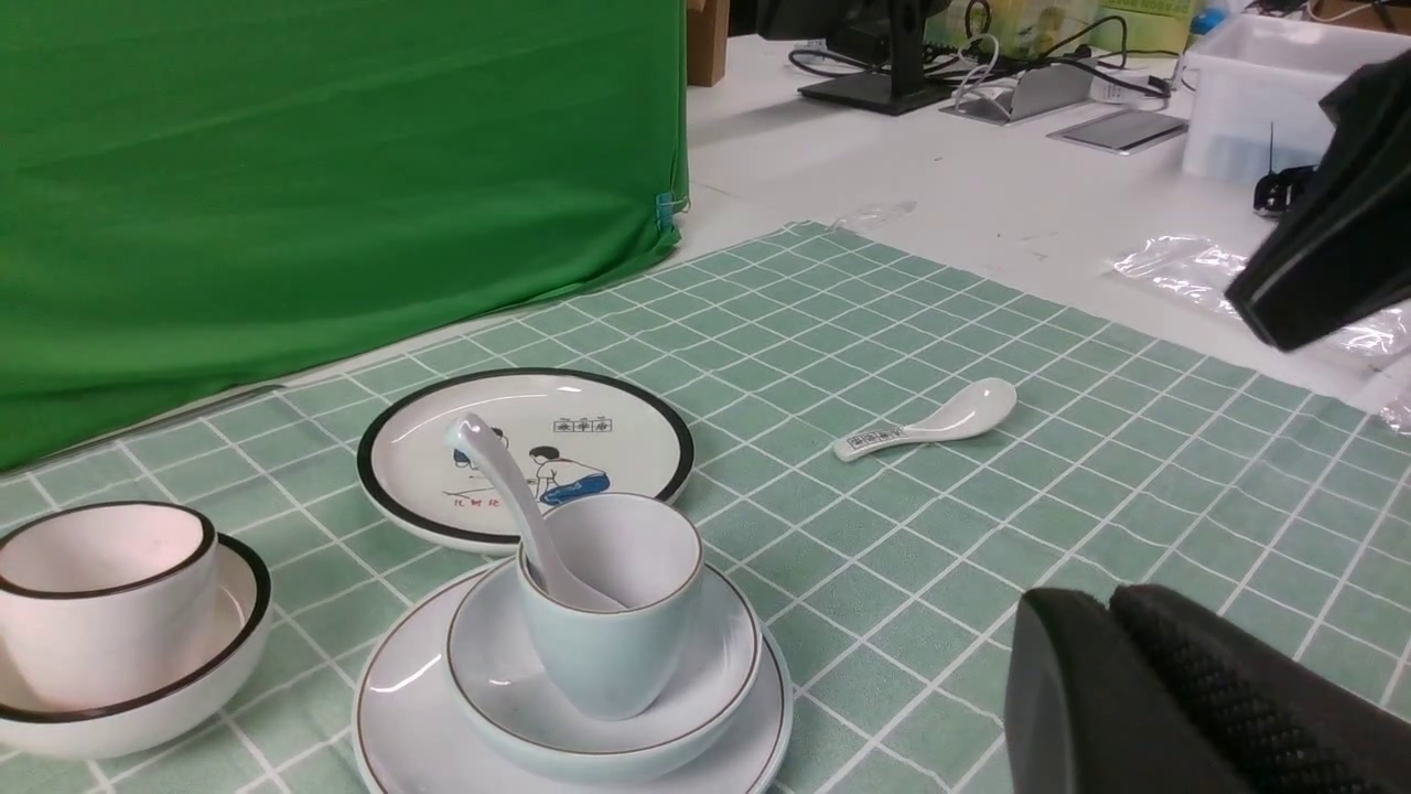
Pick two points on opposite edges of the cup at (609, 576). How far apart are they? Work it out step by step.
Physical size ≈ 9.3 cm
Edges: (609, 493), (609, 719)
Apparent size = 719 - 493 = 226 px
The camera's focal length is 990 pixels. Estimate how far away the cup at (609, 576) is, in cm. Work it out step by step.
Depth = focal length × physical size / apparent size = 990 × 9.3 / 226 = 40.7 cm
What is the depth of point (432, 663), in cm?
43.3
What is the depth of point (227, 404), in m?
0.64
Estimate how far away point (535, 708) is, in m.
0.42
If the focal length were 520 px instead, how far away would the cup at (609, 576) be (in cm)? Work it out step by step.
Depth = focal length × physical size / apparent size = 520 × 9.3 / 226 = 21.4 cm
